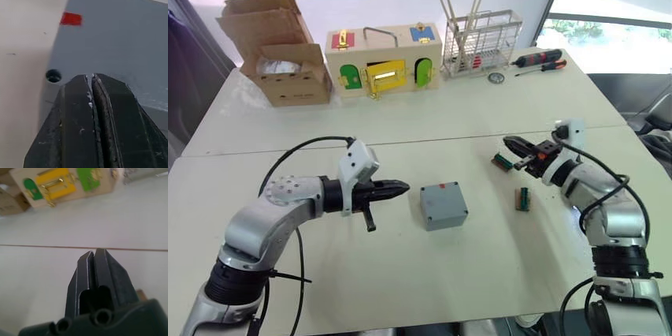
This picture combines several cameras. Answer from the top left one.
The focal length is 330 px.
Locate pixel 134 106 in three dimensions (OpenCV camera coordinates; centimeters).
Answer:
(1.1, 0.5, 7.6)

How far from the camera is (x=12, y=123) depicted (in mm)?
195

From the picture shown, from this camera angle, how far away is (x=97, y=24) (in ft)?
0.580

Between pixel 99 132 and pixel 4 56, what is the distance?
161 millimetres

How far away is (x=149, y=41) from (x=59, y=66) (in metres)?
0.052

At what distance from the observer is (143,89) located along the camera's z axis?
0.155 metres

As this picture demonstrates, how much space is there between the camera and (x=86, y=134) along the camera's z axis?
6.9 centimetres

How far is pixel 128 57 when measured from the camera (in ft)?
0.544

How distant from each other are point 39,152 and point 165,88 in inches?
4.06

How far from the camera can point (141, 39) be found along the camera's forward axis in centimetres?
17.5

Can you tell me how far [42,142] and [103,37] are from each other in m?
0.110

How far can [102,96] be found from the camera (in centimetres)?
8.0

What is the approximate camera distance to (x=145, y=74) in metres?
0.161

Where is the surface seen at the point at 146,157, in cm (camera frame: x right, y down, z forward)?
(1.2, 1.4, 6.5)

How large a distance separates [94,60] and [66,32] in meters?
0.022

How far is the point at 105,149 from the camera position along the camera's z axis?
2.70 inches

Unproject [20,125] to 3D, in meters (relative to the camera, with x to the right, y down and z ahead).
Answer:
(-0.038, 0.025, 0.196)
